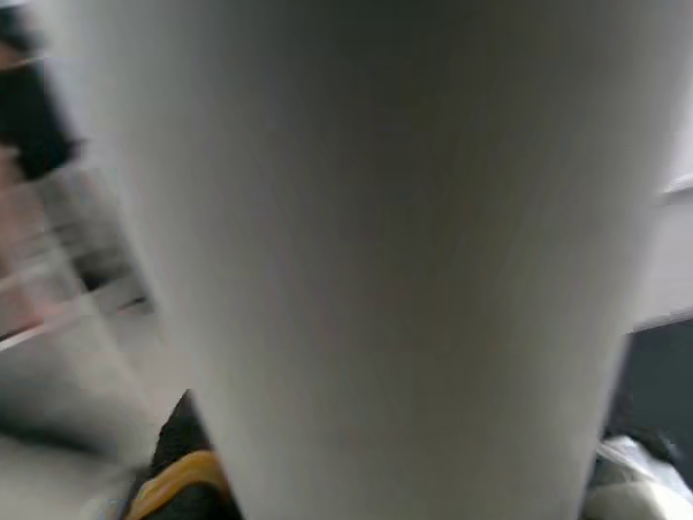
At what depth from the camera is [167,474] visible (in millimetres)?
62

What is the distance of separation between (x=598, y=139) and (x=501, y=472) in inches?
1.73

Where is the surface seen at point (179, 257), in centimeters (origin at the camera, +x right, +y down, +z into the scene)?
(-1.8, 0.0, 5.0)

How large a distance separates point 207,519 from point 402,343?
39 millimetres

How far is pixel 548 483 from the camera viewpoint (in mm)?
65

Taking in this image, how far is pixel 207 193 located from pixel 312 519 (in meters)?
0.050

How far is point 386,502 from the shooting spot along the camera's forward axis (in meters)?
0.064

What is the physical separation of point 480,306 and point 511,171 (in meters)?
0.014

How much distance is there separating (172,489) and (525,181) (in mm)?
58

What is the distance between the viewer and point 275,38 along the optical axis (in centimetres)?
3.6

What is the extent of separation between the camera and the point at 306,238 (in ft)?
0.144

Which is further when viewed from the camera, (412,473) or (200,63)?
(412,473)

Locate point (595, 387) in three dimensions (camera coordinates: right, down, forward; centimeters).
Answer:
(3.2, 1.6, 6.0)

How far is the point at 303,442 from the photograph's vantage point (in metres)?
0.057

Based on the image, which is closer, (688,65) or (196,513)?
(688,65)

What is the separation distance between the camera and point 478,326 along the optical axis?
1.89 inches

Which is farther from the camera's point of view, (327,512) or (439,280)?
(327,512)

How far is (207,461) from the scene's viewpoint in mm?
65

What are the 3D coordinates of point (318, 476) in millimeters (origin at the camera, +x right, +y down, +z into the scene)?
(-4, 28, 61)

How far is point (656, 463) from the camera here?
0.066 metres

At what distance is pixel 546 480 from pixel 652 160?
0.147 ft
